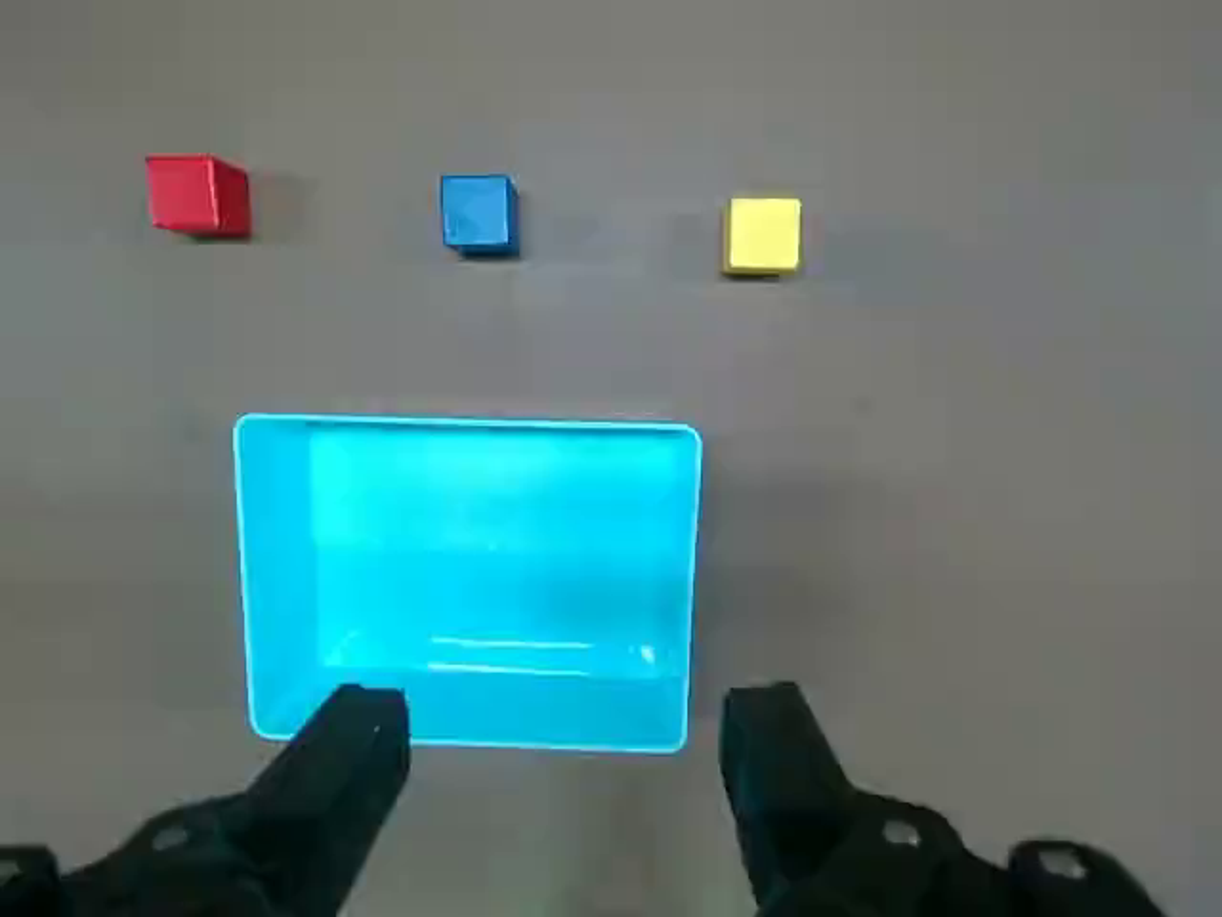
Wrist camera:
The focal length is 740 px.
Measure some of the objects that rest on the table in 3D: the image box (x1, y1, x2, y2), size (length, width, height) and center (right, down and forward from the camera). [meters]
1. blue cube: [441, 174, 519, 256], [0.053, 0.052, 0.051], [-0.095, -0.179, 0.552] m
2. red cube: [145, 155, 252, 237], [0.058, 0.056, 0.048], [-0.303, -0.193, 0.555] m
3. blue plastic bin: [235, 415, 701, 753], [0.326, 0.237, 0.087], [-0.101, 0.091, 0.576] m

